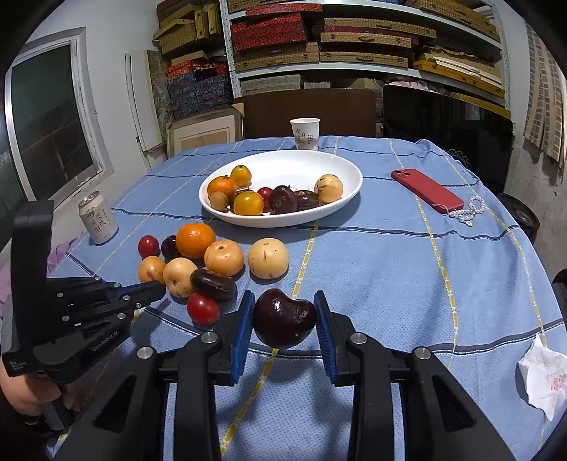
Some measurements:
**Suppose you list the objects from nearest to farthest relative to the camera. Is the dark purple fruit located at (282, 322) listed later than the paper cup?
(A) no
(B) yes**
A

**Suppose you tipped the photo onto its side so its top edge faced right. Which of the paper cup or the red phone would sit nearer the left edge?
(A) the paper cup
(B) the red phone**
B

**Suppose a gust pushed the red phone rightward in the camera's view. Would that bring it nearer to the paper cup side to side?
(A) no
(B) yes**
A

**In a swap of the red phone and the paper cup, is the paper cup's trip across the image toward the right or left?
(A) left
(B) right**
B

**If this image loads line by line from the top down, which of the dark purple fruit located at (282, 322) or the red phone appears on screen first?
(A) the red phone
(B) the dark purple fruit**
A

